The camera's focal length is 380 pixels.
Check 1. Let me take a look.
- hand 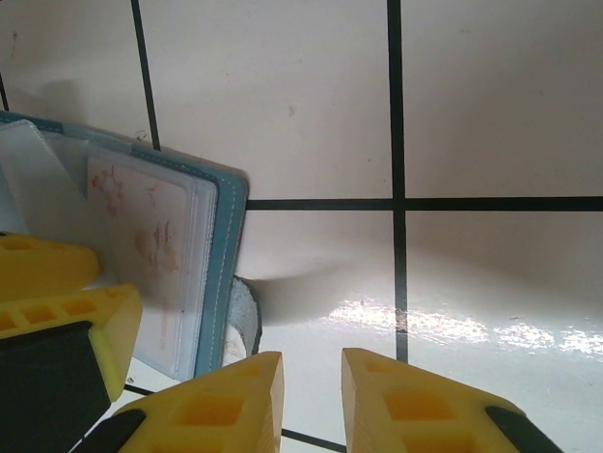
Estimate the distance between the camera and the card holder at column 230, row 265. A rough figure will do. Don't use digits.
Fifteen centimetres.
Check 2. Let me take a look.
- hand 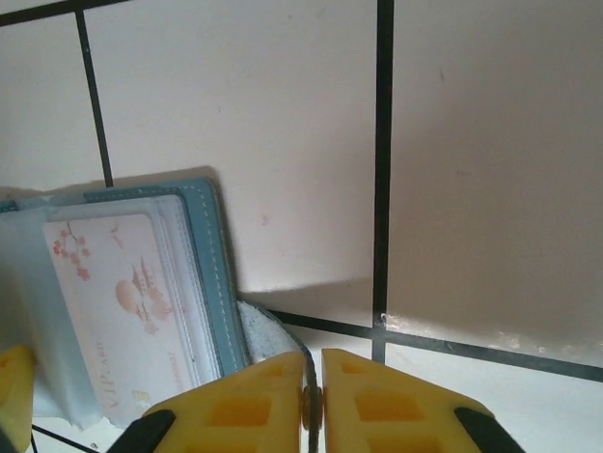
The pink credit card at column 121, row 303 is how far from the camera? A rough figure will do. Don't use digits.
Fourteen centimetres.
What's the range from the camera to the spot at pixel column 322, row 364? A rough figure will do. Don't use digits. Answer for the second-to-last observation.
Fifteen centimetres.
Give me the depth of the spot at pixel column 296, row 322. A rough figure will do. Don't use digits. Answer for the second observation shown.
Twelve centimetres.
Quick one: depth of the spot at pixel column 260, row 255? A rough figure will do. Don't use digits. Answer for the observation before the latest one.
Fifteen centimetres.
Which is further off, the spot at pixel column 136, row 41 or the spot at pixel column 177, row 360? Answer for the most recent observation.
The spot at pixel column 177, row 360.
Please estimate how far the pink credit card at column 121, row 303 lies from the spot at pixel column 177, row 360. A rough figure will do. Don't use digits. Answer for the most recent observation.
Three centimetres.
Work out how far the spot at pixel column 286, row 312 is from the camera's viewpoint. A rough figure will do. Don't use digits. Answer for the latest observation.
Twelve centimetres.
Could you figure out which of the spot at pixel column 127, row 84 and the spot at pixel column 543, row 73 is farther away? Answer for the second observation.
The spot at pixel column 127, row 84.
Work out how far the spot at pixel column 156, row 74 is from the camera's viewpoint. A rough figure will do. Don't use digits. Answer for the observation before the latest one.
Fifteen centimetres.
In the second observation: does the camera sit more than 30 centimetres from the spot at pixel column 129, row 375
No.
